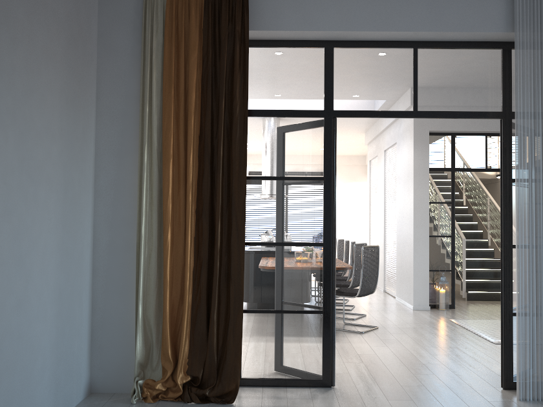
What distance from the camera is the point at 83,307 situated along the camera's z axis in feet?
13.3

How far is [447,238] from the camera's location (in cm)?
881

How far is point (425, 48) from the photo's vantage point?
4510 millimetres

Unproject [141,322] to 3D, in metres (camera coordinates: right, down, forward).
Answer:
(-0.93, 0.85, 4.09)

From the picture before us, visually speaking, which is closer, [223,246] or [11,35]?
[11,35]

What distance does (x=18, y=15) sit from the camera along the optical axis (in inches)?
117

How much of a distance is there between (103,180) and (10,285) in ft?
4.84

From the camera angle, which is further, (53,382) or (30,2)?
(53,382)

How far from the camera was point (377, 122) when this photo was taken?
451 inches

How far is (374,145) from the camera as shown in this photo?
12.1 metres

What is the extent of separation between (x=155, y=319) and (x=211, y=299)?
0.43 metres

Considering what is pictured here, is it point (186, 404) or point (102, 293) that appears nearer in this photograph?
point (186, 404)

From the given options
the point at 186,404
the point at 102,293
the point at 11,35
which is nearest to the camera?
the point at 11,35

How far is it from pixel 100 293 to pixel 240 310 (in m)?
1.08

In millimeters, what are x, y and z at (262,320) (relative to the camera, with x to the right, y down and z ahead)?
(-73, 909, 4434)

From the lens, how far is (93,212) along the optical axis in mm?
4248

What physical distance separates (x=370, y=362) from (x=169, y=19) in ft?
11.2

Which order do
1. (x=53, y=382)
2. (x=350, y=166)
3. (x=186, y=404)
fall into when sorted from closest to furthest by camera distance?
(x=53, y=382), (x=186, y=404), (x=350, y=166)

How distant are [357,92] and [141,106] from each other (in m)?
1.66

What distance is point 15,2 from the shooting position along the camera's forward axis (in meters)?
2.95

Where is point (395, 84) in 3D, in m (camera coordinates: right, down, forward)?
(0.97, -0.93, 4.50)

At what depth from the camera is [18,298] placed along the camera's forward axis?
301 centimetres

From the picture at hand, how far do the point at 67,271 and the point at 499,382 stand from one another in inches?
135
